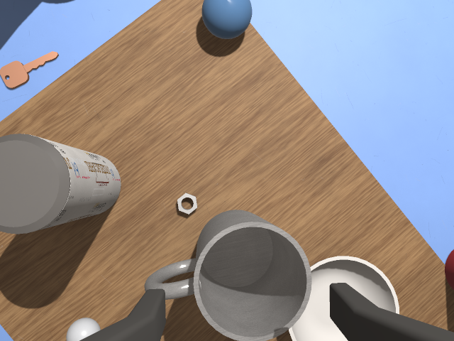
From the camera, how far is the point at (59, 57)?
[A] 0.16 m [B] 0.33 m
[B] 0.33 m
whats the distance to the nut seen at (182, 208) from the gripper fingers
[A] 0.17 m [B] 0.34 m
[A] 0.17 m
Compute the x-y correction (end-effector frame, no approach) needed to point the gripper at the can seen at (51, 183).
[A] left 0.10 m and down 0.05 m [B] left 0.10 m and up 0.05 m [C] right 0.10 m and up 0.05 m [D] right 0.10 m and down 0.05 m
[B] left 0.10 m and up 0.05 m
Fingertips to the key seen at (23, 71), what's the distance?
[A] 0.57 m [B] 1.14 m [C] 2.27 m [D] 0.29 m
[D] 0.29 m
